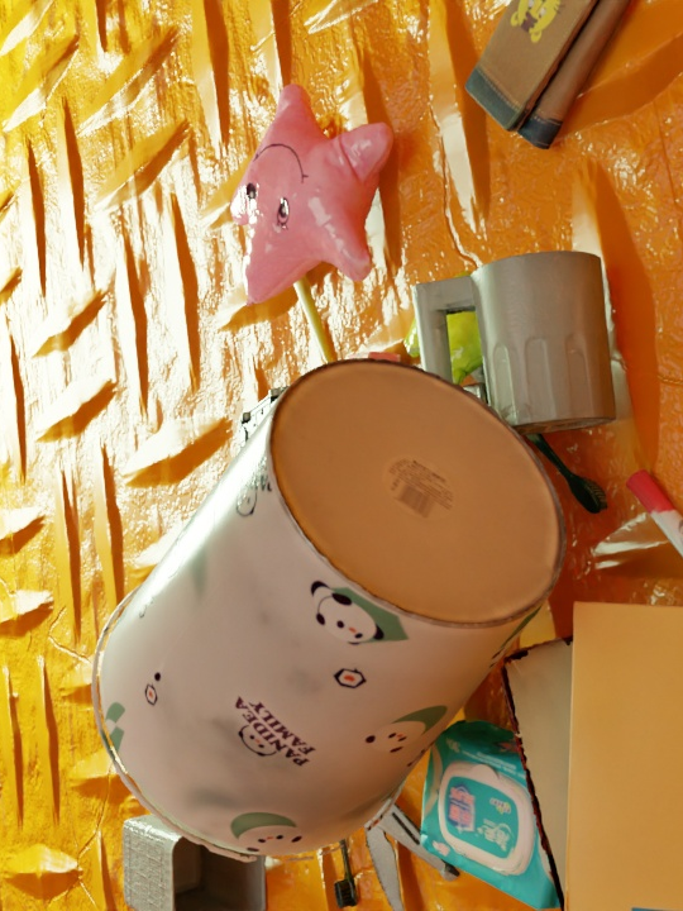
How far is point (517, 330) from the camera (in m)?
0.695
